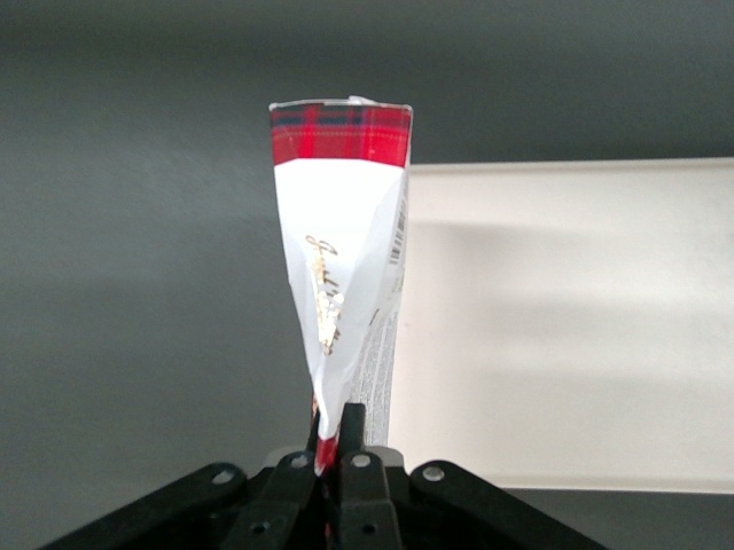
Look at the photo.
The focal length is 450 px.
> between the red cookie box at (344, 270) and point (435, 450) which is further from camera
Point (435, 450), by depth.
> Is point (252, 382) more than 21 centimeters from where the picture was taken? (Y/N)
Y.
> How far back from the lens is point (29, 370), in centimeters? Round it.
40 centimeters, roughly.
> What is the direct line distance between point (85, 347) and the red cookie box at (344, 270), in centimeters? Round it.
Estimated: 37 centimeters.
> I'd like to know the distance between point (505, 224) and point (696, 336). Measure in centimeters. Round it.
Looks like 18 centimeters.
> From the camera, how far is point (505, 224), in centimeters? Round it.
It's roughly 35 centimeters from the lens.
